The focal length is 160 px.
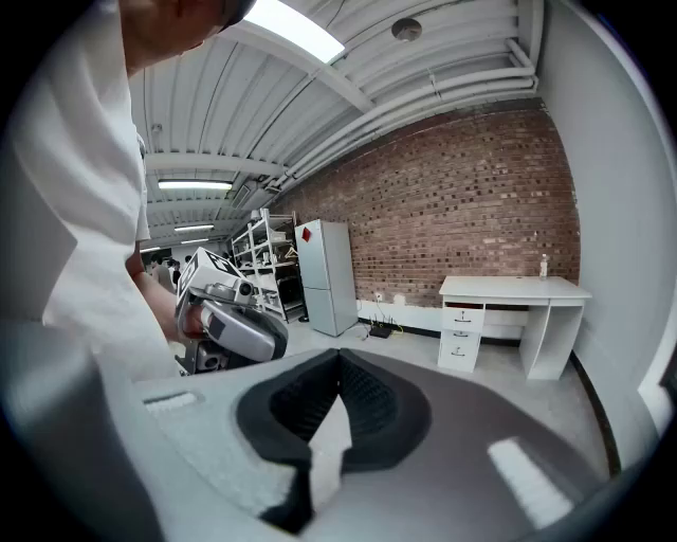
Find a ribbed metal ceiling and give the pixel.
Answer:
[444, 52]

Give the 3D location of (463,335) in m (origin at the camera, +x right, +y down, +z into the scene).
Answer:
(1.050, 0.571, 1.045)

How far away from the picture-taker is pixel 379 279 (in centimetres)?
216.0

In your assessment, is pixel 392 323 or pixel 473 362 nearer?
pixel 473 362

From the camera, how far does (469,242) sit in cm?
134.3

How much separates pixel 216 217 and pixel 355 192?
515.8cm

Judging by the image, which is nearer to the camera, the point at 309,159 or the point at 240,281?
the point at 240,281

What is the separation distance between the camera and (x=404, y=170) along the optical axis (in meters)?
1.655

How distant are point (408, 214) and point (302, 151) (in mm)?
2189

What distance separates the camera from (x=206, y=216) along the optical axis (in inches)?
171.12

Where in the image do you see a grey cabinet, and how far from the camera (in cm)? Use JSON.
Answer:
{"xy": [332, 276], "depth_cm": 203.3}

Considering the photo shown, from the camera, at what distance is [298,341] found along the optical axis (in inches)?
82.55

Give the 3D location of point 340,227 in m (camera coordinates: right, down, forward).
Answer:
(0.057, -0.532, 2.167)

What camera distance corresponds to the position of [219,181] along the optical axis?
2.228 meters

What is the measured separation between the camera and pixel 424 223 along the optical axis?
5.352 ft

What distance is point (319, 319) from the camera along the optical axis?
2213 millimetres

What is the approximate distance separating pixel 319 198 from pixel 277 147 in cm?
113.8

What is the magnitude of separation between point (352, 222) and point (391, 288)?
3.574 ft

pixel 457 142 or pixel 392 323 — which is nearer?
pixel 457 142
